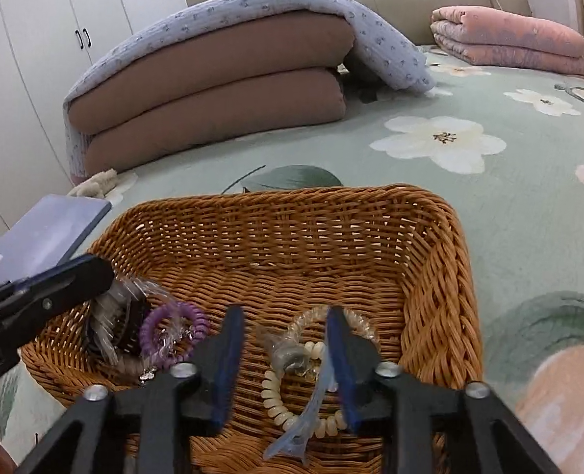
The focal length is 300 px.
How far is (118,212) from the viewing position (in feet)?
1.41

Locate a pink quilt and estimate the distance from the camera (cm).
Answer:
(508,38), 66.1 cm

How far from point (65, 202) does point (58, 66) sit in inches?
47.07

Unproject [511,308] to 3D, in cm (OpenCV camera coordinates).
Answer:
(15.1, 4.8, 16.2)

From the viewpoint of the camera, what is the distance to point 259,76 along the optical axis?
49.0 cm

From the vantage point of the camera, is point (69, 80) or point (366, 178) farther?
point (69, 80)

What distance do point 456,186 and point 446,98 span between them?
1.155 ft

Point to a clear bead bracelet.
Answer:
[302, 322]

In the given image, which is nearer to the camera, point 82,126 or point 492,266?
point 492,266

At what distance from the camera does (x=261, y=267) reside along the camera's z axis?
0.23m

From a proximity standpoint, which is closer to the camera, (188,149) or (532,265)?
(532,265)

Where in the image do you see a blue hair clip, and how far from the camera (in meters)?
(302,425), 0.122 meters

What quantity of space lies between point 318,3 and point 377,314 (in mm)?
497

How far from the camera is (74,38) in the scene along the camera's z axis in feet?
3.36

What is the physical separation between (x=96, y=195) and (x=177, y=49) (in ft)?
1.03

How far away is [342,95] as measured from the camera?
1.607 ft

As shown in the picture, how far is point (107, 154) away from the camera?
0.57m

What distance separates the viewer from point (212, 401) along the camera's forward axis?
6.8cm

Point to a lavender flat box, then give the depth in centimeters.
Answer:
(38,239), 35.9 centimeters

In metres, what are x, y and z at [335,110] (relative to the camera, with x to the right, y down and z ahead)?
(0.077, -0.222, 0.491)

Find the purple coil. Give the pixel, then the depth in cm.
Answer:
[175, 327], 18.1 cm

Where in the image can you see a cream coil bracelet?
(283,411)

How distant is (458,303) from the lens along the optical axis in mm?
114
